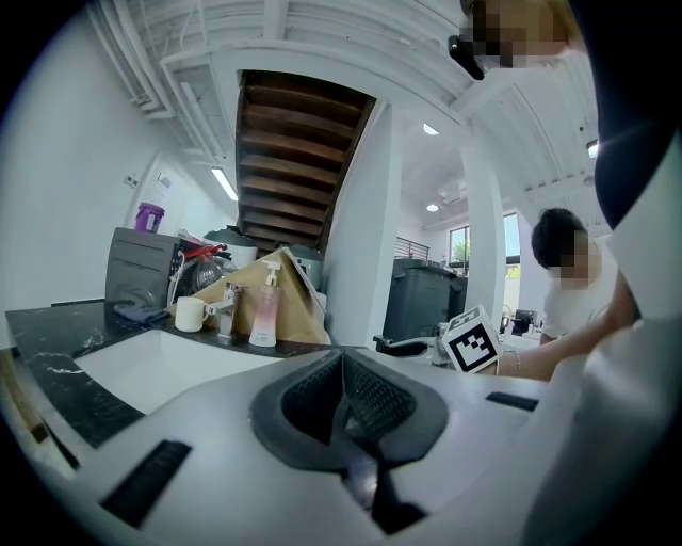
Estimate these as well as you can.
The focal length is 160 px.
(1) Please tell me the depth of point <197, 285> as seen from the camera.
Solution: 0.60 m
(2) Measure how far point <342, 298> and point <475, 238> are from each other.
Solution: 1.23 m
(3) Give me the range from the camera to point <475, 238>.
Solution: 1.07 m
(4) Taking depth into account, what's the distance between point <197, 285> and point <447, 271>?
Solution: 1.45 m
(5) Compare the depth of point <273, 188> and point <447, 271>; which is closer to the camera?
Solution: point <447, 271>
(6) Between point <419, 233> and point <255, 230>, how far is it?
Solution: 3.91 m
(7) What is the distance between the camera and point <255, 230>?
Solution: 2.25 m
